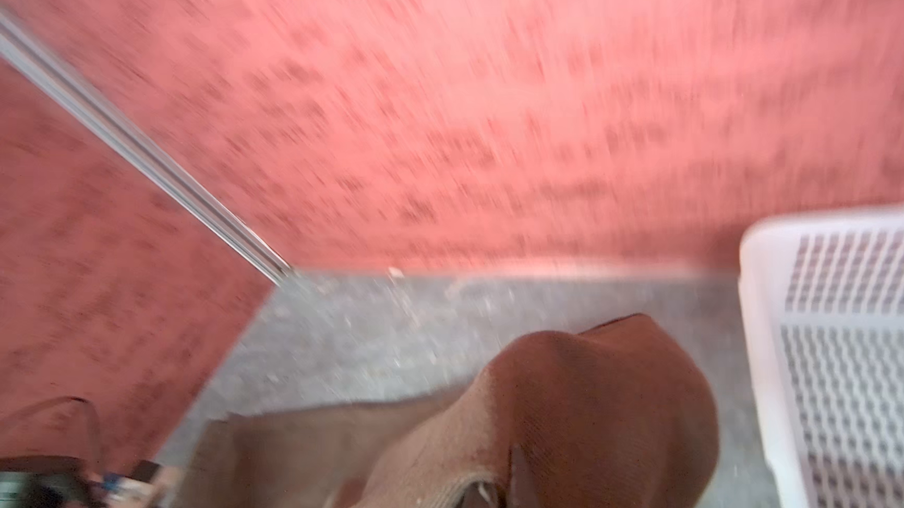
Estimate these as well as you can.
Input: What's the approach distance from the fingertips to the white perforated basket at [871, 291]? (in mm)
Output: Approximately 214 mm
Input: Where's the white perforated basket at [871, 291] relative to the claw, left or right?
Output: Right
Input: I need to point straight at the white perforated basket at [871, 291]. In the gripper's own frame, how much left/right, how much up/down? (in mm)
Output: Right: 345 mm, down: 72 mm
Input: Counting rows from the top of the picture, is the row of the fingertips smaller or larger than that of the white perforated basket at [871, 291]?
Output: Larger
